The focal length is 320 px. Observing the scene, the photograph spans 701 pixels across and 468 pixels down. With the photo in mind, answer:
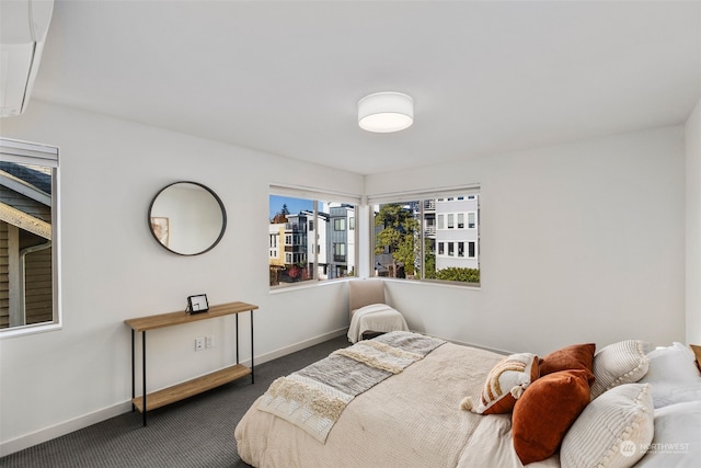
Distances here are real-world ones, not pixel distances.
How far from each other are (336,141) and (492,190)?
6.51ft

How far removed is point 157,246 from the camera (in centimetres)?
291

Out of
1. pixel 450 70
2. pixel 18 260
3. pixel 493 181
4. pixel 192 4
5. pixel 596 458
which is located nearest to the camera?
pixel 596 458

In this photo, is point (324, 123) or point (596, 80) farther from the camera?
point (324, 123)

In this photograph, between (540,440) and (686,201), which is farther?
(686,201)

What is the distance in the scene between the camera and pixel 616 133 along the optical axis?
310 centimetres

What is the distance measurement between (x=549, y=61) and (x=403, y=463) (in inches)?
88.0

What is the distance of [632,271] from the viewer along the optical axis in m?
3.09

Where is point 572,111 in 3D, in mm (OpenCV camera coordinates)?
(1749, -967, 2549)

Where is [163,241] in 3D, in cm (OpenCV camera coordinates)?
(-169, 7, 293)

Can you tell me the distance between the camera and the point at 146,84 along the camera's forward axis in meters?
2.10

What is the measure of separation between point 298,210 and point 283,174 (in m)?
0.62

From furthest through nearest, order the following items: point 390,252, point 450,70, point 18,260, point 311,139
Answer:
point 390,252
point 311,139
point 18,260
point 450,70

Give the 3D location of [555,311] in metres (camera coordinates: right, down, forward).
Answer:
(2.22, 0.84, 3.49)

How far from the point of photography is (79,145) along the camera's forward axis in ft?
8.16

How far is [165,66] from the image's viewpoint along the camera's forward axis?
1869 mm

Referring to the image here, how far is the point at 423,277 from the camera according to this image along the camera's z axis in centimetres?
468

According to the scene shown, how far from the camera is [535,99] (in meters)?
2.33

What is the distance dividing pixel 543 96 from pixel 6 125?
3.72m

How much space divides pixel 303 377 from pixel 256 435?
1.36 ft

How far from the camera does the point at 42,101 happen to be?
2320 millimetres

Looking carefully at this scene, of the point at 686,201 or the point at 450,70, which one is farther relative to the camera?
the point at 686,201

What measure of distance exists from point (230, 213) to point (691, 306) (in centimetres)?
422
